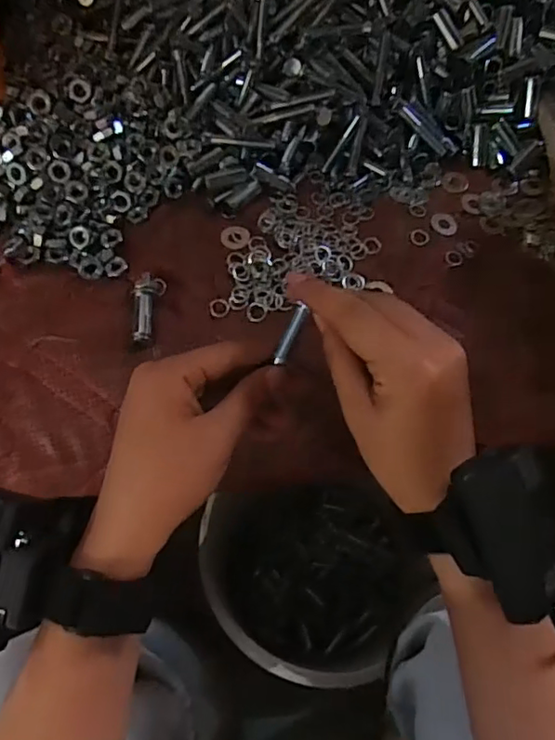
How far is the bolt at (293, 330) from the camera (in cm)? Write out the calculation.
Edge pixels: (304, 305), (276, 365)
Physical span ≈ 3.4 cm
Span in pixels = sqrt((304 - 276)^2 + (365 - 305)^2) = 66 px
Focal length ≈ 580 px
Depth = focal length * physical span / span in pixels = 580 * 3.4 / 66 = 29.9 cm
